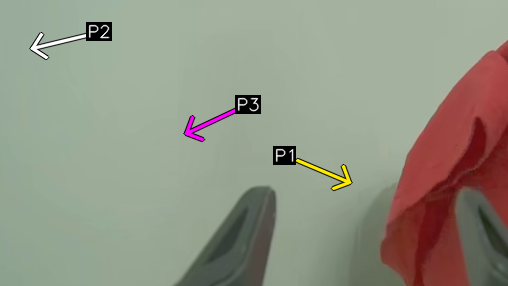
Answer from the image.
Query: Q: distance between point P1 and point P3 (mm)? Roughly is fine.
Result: 287 mm
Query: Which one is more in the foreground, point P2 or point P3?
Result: point P2
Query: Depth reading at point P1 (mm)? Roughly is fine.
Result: 760 mm
